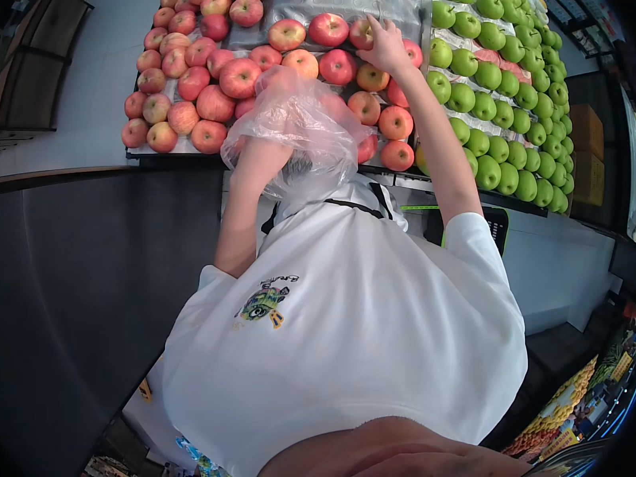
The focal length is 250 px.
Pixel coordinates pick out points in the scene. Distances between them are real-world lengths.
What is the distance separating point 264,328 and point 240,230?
186 millimetres

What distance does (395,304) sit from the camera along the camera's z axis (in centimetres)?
24.7

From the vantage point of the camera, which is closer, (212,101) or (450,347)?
(450,347)

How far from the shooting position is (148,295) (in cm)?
71.9

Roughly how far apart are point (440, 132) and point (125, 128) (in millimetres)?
695

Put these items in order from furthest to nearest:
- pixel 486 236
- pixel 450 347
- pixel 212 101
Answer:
pixel 212 101 → pixel 486 236 → pixel 450 347

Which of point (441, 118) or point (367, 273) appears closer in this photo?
point (367, 273)

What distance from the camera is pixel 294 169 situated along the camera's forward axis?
1.452 ft

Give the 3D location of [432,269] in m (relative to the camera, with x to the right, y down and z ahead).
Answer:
(0.146, 0.041, 0.287)

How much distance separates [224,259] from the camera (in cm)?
39.4

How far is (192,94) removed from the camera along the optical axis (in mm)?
428

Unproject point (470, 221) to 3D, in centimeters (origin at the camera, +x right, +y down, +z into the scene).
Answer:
(22.0, -2.2, 30.3)

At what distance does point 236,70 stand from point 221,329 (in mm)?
439

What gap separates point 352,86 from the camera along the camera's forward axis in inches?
19.10

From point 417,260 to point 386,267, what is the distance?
0.05 metres

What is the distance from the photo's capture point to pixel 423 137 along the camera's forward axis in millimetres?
360

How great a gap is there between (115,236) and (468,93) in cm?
102.5

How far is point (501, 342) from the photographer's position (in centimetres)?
18.4

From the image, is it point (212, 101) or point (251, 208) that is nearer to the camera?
point (251, 208)

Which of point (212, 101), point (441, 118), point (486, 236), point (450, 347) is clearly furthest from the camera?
point (212, 101)

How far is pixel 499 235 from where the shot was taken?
1.21m

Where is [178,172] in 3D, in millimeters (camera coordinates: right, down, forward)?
(-591, -277, 893)

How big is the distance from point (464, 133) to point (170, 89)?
0.76 m
